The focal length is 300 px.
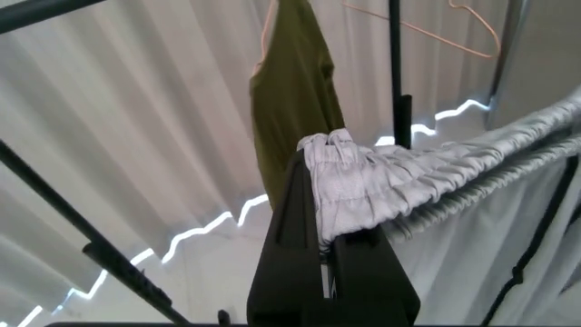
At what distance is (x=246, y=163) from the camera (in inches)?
56.34

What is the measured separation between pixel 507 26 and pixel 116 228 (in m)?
2.085

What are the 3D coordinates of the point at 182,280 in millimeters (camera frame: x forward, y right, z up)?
(1353, -497, -536)

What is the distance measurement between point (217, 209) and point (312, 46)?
3.637 ft

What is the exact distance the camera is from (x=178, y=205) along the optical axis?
141.9 cm

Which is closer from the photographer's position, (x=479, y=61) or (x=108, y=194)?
(x=108, y=194)

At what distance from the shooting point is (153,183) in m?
1.313

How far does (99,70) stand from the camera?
3.270 ft

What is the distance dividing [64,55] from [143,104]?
0.909ft

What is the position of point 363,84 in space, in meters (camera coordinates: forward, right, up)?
(1.414, 0.356, 0.382)

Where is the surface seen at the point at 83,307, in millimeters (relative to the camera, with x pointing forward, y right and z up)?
(1366, -968, -674)

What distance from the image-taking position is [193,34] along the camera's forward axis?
40.95 inches

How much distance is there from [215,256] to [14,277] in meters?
0.841

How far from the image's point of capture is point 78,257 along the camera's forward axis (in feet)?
4.453

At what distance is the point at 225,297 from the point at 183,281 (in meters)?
0.242

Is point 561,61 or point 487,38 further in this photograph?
point 487,38

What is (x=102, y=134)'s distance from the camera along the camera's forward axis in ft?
3.672

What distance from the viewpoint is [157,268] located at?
142.9 cm

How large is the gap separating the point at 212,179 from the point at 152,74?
52.7cm

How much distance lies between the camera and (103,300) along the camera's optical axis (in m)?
1.368

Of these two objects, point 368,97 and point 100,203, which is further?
point 368,97
